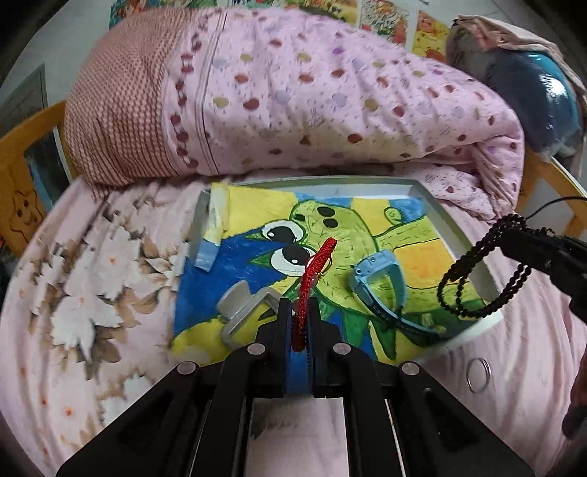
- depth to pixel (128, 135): 22.6 cm
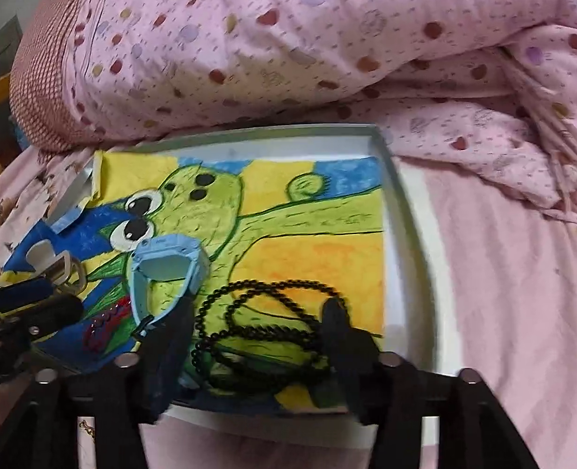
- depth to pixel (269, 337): 17.7 cm
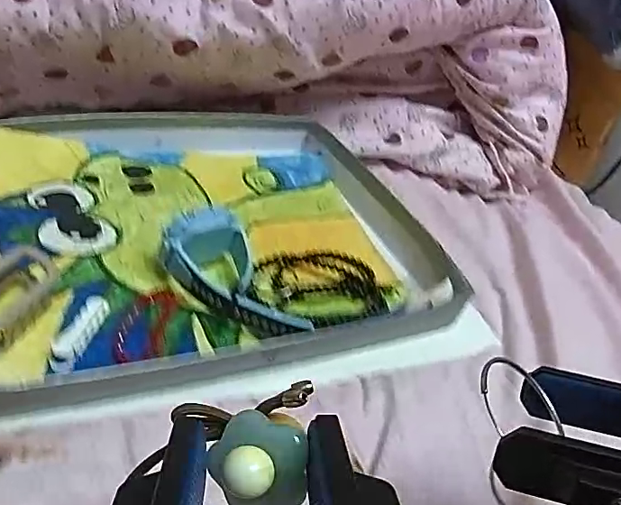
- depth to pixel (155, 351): 29.9 cm
